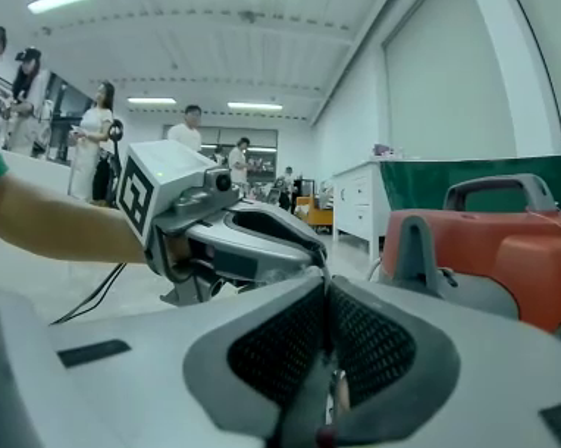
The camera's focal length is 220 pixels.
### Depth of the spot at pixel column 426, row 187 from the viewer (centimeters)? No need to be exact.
62

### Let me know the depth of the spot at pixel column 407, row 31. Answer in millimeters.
1568

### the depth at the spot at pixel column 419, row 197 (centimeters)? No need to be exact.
66

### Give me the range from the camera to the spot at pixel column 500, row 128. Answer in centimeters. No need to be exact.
87

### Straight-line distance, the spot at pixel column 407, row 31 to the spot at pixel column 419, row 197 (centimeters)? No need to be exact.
237

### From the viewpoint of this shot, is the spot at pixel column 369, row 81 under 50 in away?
No

